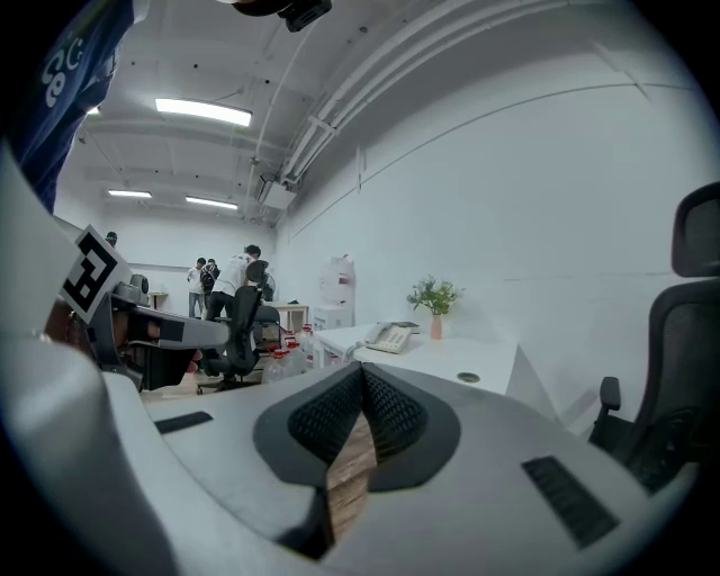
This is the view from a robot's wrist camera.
estimated depth of the spot at pixel (231,345) (metres): 1.10
camera-to-spot at pixel (354,314) distance (metres): 1.65
measured depth of the spot at pixel (478,203) (metres): 0.80
distance camera to the spot at pixel (308,204) (metres): 3.05
the spot at pixel (420,315) distance from viewpoint (metres): 1.08
the spot at pixel (219,250) distance from viewpoint (metres): 4.29
dist the spot at pixel (289,217) to the spot at pixel (231,345) (metres): 3.80
